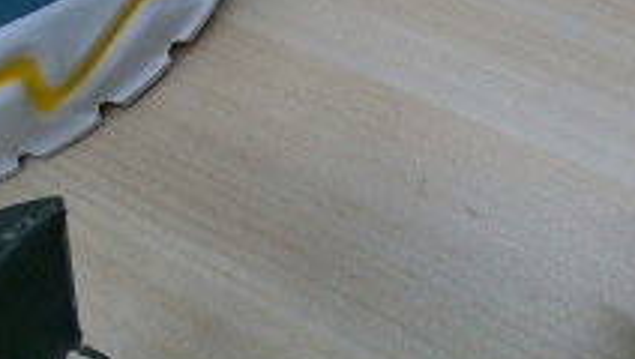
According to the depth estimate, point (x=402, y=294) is 0.110 meters from the camera.
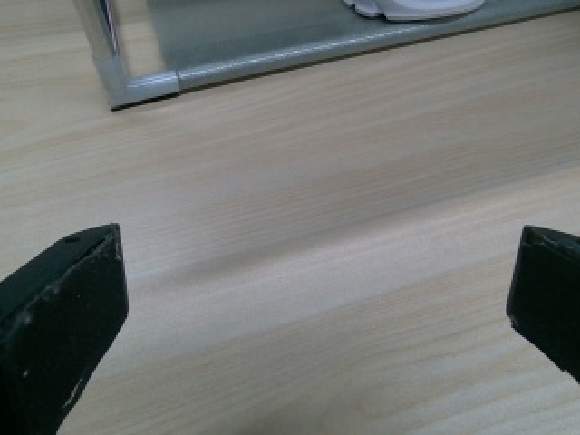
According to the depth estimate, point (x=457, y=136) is 0.196 meters from the camera.
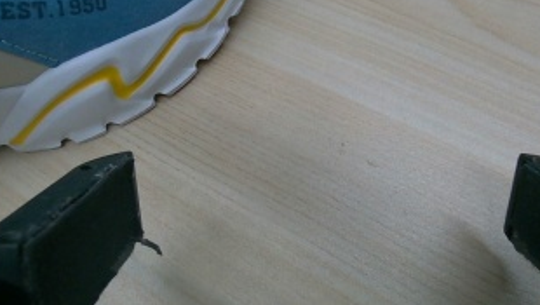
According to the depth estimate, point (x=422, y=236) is 0.104 meters from the camera.
